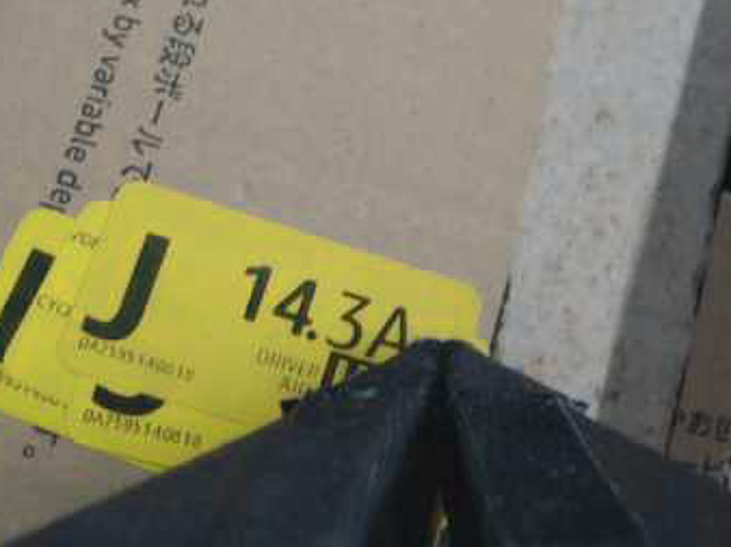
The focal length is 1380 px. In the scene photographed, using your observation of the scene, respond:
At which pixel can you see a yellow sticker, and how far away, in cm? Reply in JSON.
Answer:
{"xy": [228, 329], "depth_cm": 19.2}

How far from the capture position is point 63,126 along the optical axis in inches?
7.78

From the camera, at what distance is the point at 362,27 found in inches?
8.04

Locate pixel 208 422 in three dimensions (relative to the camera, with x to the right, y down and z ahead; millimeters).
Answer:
(-21, 20, 189)

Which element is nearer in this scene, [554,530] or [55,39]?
[554,530]

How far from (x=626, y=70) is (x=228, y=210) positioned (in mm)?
63

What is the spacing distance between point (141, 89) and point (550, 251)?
6.3 centimetres

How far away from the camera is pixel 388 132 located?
200 mm

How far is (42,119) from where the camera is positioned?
198mm

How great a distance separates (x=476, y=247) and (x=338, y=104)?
0.029 metres

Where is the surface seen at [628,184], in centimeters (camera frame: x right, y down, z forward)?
(3.9, -1.3, 20.2)

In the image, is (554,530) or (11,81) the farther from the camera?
(11,81)

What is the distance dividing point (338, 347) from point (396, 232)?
19 millimetres

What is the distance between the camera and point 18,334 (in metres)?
0.190

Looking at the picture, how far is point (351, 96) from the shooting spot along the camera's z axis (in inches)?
7.92

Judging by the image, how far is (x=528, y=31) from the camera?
206mm

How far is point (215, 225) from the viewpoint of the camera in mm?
195
